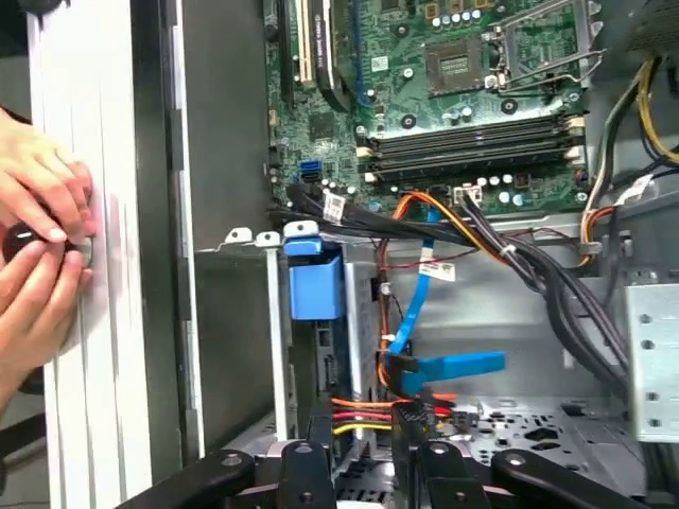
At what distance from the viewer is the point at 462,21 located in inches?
12.74

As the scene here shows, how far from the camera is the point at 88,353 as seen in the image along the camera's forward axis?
0.443 m

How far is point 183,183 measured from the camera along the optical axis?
0.215m

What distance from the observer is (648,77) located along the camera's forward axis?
0.275 metres

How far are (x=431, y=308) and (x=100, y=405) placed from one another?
1.169 feet

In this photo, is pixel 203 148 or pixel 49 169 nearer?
pixel 203 148

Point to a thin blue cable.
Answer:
[414,313]

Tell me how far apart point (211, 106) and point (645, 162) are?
0.300 m

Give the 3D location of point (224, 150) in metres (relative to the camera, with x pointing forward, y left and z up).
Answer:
(0.272, 0.073, 0.071)

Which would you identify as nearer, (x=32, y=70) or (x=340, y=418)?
(x=340, y=418)

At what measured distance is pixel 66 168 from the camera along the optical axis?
416mm

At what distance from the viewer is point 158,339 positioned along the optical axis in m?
0.209

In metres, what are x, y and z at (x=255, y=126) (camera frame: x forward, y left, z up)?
(0.335, 0.065, 0.106)

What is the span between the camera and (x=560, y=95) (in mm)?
305

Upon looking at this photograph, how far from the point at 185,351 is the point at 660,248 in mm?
240

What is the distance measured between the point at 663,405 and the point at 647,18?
20.9cm

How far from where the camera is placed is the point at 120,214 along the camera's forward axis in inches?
17.07

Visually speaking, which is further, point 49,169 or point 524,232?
point 49,169
